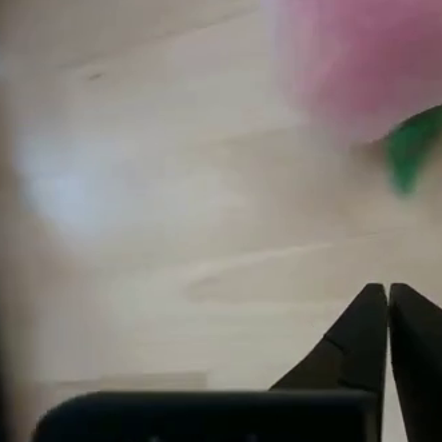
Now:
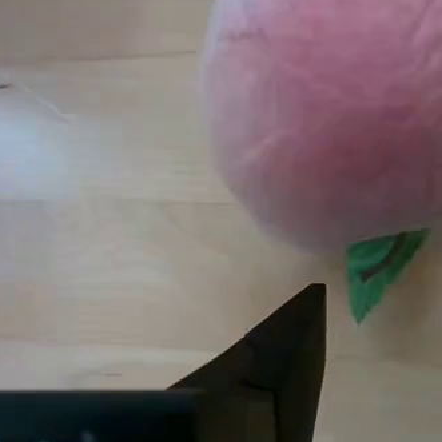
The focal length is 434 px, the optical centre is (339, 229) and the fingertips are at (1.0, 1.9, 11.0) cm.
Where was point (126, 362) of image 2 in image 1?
[223, 269]
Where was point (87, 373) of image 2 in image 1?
[198, 283]
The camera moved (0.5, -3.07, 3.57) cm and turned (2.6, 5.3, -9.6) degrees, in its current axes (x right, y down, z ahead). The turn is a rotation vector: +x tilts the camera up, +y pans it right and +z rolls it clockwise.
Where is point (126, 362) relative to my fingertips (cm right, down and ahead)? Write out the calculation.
Same point in image 1: (223, 269)
Lens distortion: small
With the camera's turn undone = (223, 269) rotated by (-2.6, -5.3, 9.6) degrees = (171, 266)
Disparity in y = 266 - 362 = -96 px
Pixels from centre = 266 - 229 = 37 px
Depth = (focal length * move down - pixels from centre * move ahead) / disparity = (434 * (-3.07) - 37 * 3.57) / (-96) = (-1332.38 - 132.09) / (-96) = -1464.47 / (-96) = 15.3 cm
Right of the camera = (x - centre x) * depth / focal length = (126 - 339) * 15.3 / 434 = -7.5 cm
Down from the camera = (y - centre y) * depth / focal length = (362 - 229) * 15.3 / 434 = 4.7 cm
Offset = (right, down, depth) - fingertips = (-7.5, 4.7, 15.3) - (1.0, 1.9, 11.0) = (-8.5, 2.8, 4.3) cm
Between the fingers? no
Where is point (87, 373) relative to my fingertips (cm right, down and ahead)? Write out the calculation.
Same point in image 1: (198, 283)
Lens distortion: small
With the camera's turn undone = (198, 283) rotated by (-2.6, -5.3, 9.6) degrees = (142, 277)
Disparity in y = 277 - 373 = -96 px
Pixels from centre = 277 - 229 = 48 px
Depth = (focal length * move down - pixels from centre * move ahead) / disparity = (434 * (-3.07) - 48 * 3.57) / (-96) = (-1332.38 - 171.36) / (-96) = -1503.74 / (-96) = 15.7 cm
Right of the camera = (x - centre x) * depth / focal length = (87 - 339) * 15.7 / 434 = -9.1 cm
Down from the camera = (y - centre y) * depth / focal length = (373 - 229) * 15.7 / 434 = 5.2 cm
Offset = (right, down, depth) - fingertips = (-9.1, 5.2, 15.7) - (1.0, 1.9, 11.0) = (-10.1, 3.3, 4.7) cm
Between the fingers? no
